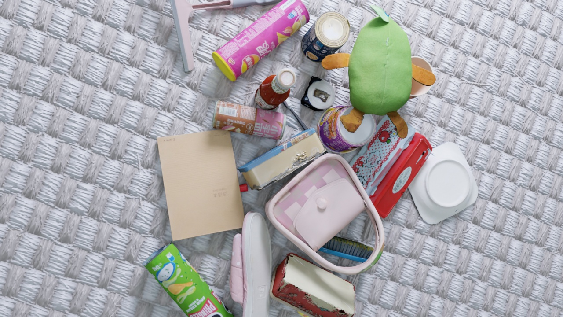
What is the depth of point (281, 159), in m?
0.80
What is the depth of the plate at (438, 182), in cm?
92.7
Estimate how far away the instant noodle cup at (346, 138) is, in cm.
85.4
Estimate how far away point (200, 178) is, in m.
0.82
